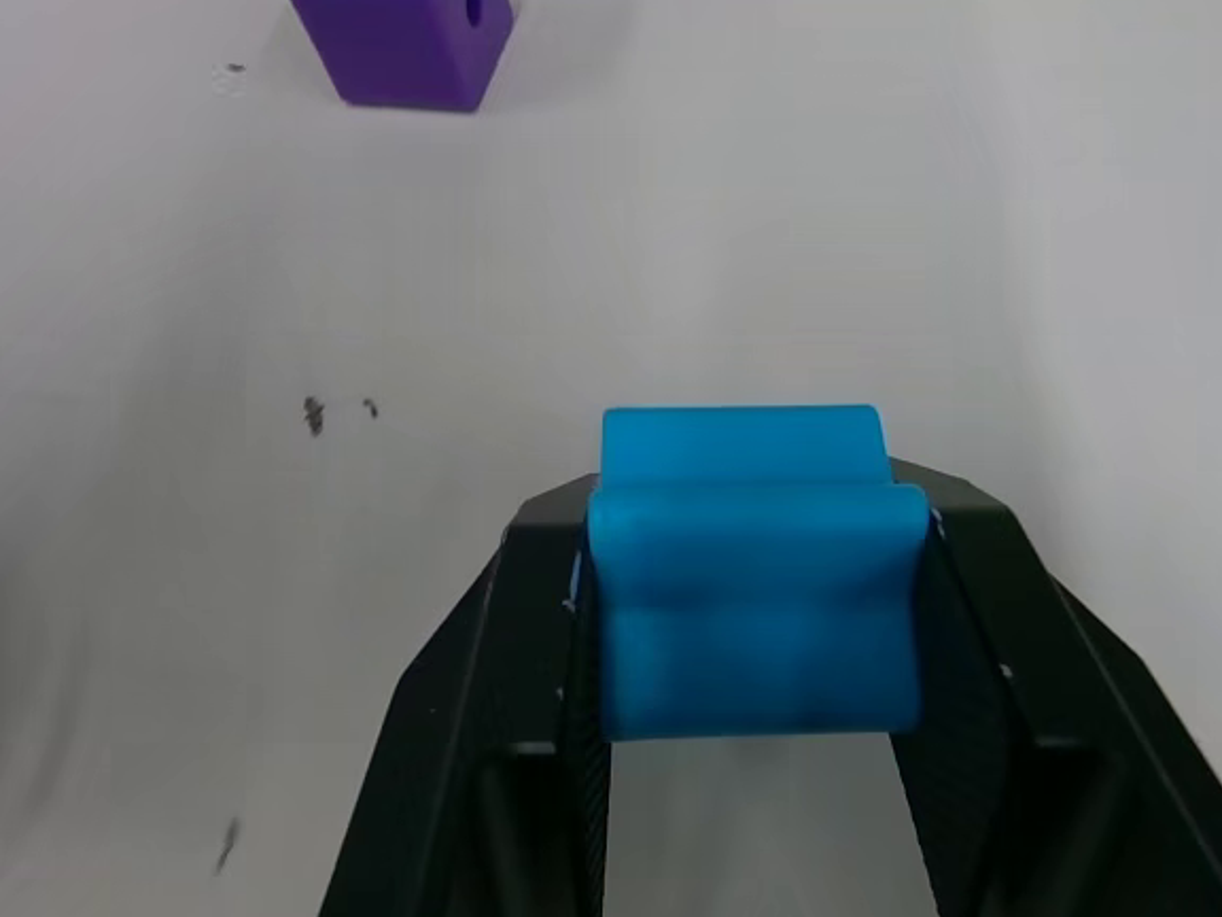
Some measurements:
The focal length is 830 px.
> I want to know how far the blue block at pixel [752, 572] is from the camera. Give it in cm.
Around 7.1 centimetres
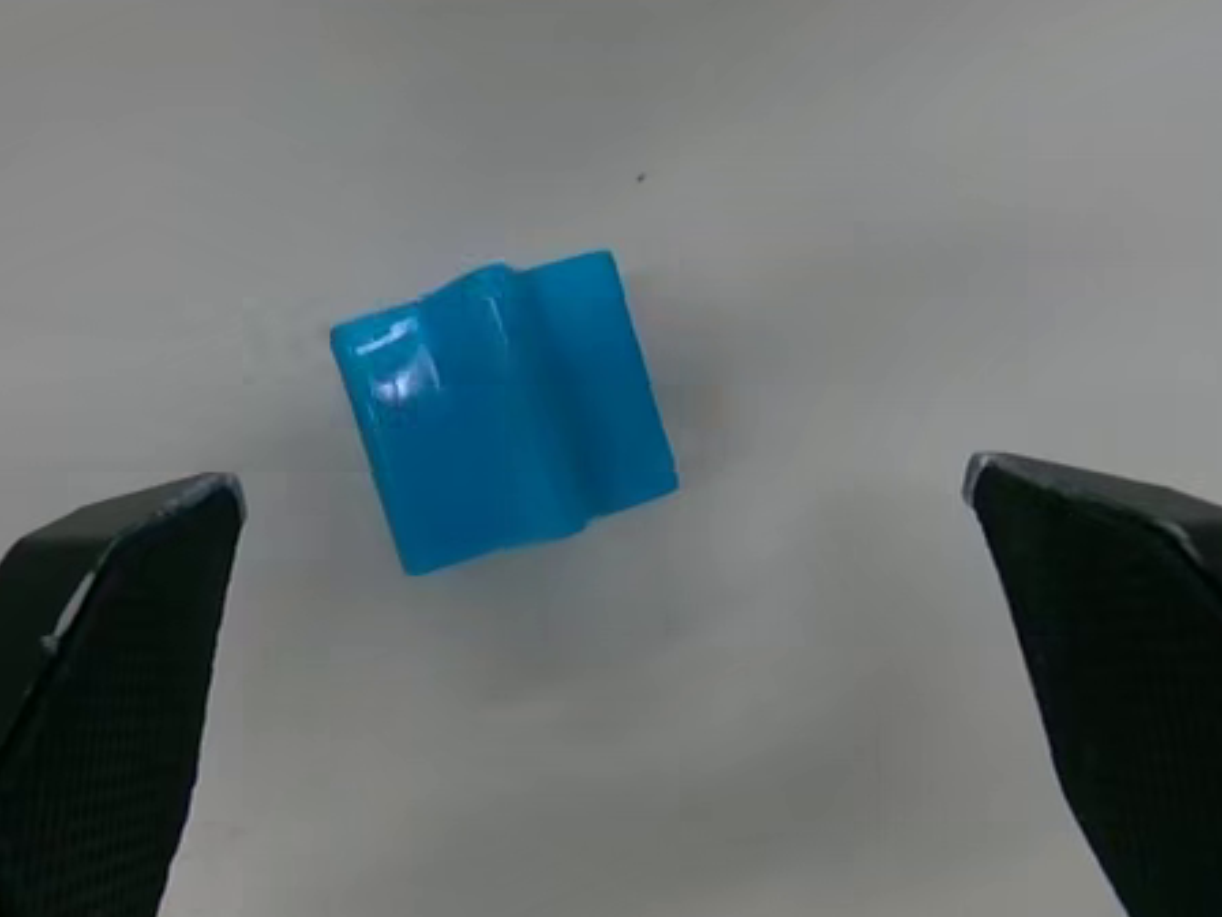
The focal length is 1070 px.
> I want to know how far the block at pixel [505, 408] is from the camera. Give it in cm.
Around 11.5 centimetres
